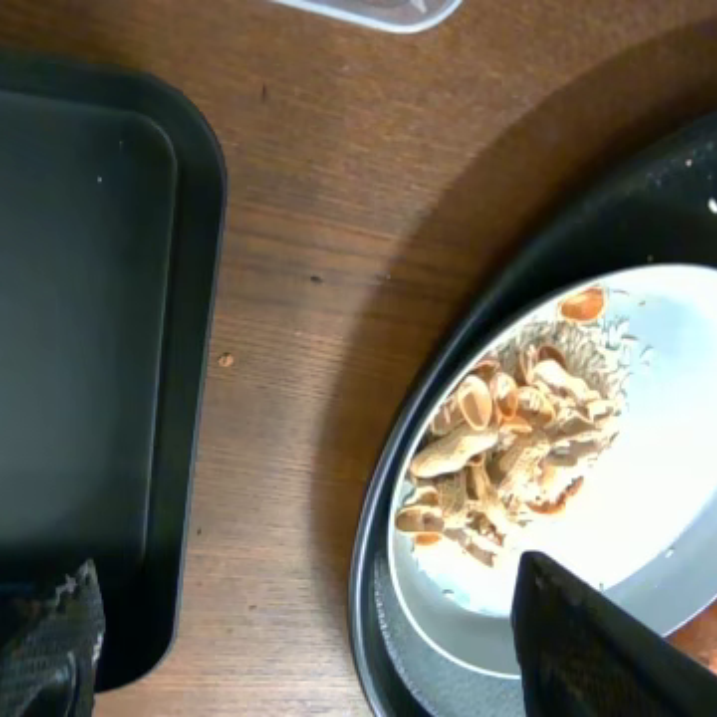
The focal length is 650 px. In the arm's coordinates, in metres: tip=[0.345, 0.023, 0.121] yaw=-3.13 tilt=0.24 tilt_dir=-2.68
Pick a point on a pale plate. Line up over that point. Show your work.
Pale plate: at (662, 530)
Going straight down, the gripper lands at: (225, 325)
Error right in the image ≈ 0.196 m
Error up in the image ≈ -0.108 m
Image right, in the arm's axes = (cos(yaw), sin(yaw)) = (cos(-3.13), sin(-3.13)) = (-1.000, -0.012)
Image up, in the arm's axes = (-sin(yaw), cos(yaw)) = (0.012, -1.000)
Move = error right × image right + error up × image up = 0.196 × (-1.000, -0.012) + (-0.108) × (0.012, -1.000) = (-0.197, 0.106) m
Target = tip + move = (0.345, 0.023) + (-0.197, 0.106) = (0.148, 0.129) m
Distance to move = √((-0.197)² + 0.106²) = 0.224 m
Lined up already (within 0.02 m)? 0.224 ≥ 0.02, so no
